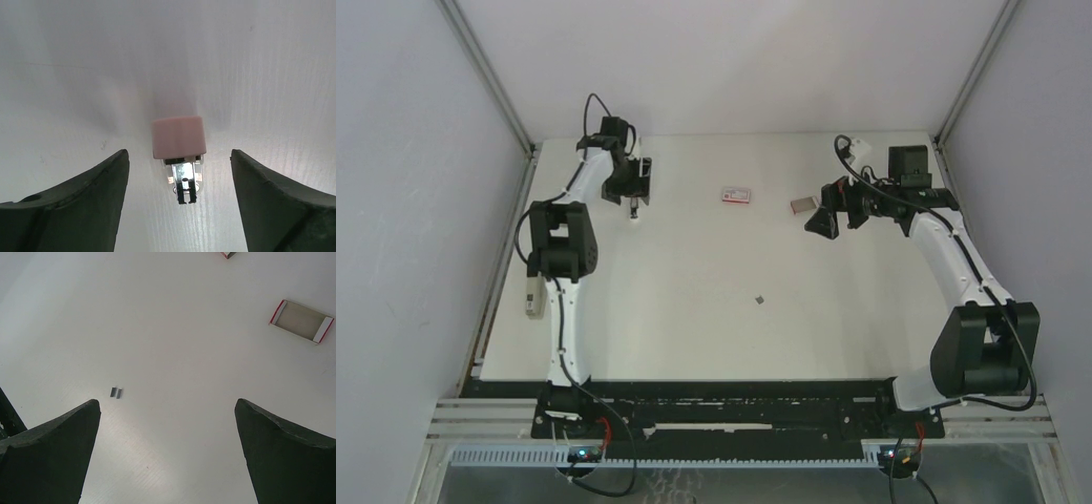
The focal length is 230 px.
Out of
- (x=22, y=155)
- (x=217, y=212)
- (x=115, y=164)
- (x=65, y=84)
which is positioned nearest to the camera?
(x=115, y=164)

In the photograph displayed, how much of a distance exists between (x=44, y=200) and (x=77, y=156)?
0.104 metres

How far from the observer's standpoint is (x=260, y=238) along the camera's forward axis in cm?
9.3

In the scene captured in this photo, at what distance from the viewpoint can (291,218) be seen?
0.215ft

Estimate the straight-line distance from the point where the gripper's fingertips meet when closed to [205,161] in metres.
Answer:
0.032

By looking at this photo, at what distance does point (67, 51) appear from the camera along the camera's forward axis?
0.450ft

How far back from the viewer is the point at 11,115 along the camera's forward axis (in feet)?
0.511

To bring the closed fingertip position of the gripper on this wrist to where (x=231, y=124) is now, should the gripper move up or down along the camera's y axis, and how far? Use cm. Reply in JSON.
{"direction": "up", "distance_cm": 2.0}

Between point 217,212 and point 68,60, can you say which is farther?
point 217,212

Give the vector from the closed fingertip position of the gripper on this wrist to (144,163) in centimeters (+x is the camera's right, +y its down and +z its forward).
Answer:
(-2.6, 1.0, 2.3)

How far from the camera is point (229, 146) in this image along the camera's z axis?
0.166m

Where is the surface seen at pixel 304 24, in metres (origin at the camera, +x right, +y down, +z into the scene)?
(0.080, -0.060, 0.127)

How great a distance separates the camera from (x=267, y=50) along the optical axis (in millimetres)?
134

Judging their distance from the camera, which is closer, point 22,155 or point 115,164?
point 115,164

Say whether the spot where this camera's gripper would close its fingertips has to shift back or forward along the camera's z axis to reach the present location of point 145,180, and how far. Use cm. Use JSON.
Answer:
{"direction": "forward", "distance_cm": 3.1}

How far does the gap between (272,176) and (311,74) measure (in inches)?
3.45

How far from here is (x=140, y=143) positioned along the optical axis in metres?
0.165

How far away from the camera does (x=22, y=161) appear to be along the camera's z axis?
0.565 ft

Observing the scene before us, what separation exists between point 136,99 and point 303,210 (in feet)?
0.378

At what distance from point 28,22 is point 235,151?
14.0 cm

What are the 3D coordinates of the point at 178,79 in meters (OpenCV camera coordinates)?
(0.007, -0.029, 0.144)

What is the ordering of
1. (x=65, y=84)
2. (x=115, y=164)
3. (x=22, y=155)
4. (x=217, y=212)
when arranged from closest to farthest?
(x=115, y=164) → (x=65, y=84) → (x=22, y=155) → (x=217, y=212)

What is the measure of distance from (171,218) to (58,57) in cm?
15.2

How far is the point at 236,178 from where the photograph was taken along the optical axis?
13.1cm

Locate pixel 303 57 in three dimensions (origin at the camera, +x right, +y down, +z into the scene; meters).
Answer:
(0.085, -0.043, 0.136)

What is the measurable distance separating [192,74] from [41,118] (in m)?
0.105

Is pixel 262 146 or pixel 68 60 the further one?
pixel 262 146
